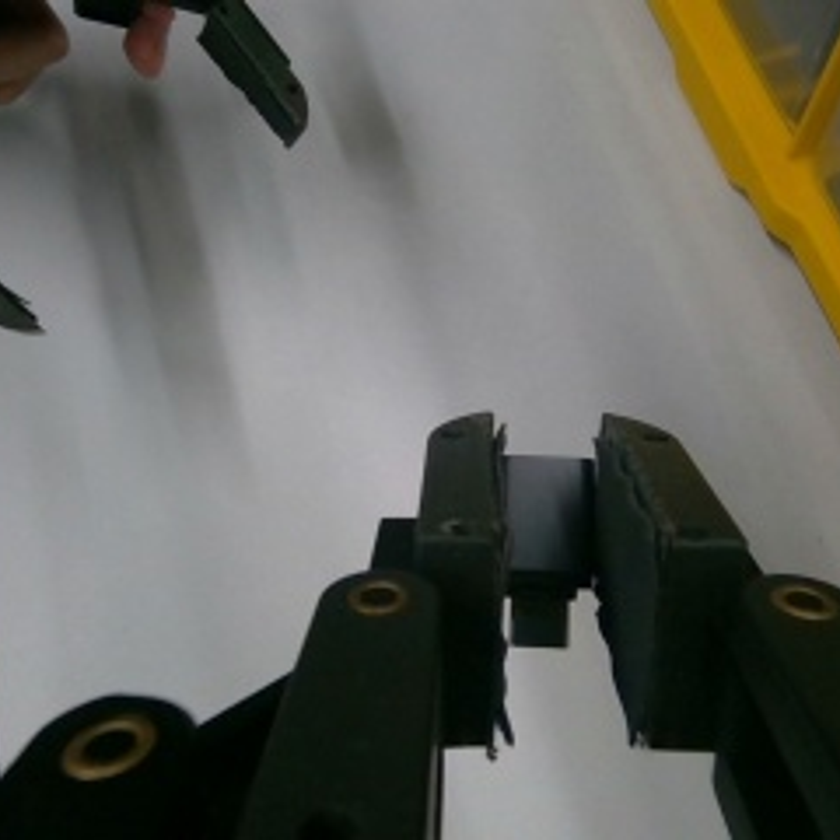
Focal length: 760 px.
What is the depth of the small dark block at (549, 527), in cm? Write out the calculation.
Real size ≈ 2.3 cm
Edges: (549, 456), (549, 645)
Apparent size = 645 - 456 = 189 px
Distance = focal length · real size / apparent size = 760 · 2.3 / 189 = 9.2 cm
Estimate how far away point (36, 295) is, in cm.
28.0
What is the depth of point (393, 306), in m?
0.267
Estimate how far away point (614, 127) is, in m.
0.282
